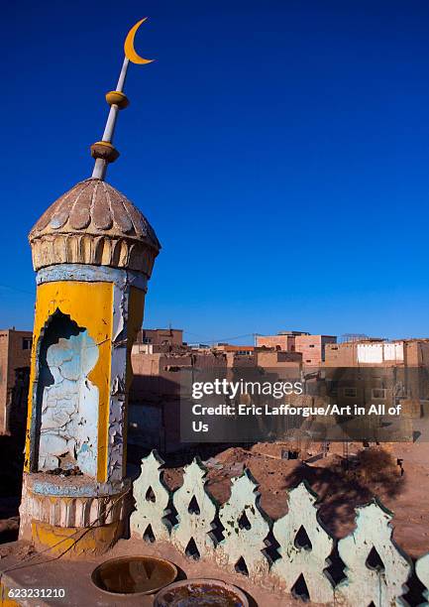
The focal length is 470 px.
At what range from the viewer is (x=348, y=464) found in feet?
52.2

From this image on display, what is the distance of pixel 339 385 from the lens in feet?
84.0

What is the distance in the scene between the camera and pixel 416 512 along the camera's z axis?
12133 mm

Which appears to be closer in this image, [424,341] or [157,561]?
[157,561]

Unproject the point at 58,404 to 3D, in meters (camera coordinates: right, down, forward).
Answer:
(-1.50, 0.97, 4.58)

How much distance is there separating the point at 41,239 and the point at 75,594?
286cm

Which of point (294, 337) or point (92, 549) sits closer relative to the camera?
point (92, 549)

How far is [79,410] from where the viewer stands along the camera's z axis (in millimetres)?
4512

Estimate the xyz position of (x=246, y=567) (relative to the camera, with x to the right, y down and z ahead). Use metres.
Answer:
(0.24, 1.98, 3.56)

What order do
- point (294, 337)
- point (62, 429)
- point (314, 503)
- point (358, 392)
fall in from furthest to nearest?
point (294, 337), point (358, 392), point (62, 429), point (314, 503)

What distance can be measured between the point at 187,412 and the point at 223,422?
2.31 m

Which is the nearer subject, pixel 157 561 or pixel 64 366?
pixel 157 561

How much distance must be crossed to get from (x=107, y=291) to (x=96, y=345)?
1.62ft

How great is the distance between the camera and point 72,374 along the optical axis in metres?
4.66

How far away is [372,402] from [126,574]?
2302cm

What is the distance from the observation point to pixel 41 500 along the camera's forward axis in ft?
13.1

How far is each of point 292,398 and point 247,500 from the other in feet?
67.5

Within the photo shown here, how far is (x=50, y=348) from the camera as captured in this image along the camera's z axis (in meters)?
4.69

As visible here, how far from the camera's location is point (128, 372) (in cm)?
432

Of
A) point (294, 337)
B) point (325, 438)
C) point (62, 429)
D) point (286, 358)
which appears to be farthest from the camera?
point (294, 337)

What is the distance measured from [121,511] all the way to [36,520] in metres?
0.71

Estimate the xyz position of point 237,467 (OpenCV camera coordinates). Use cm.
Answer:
(75, 538, 1555)

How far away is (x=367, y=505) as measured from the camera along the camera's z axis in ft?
9.21
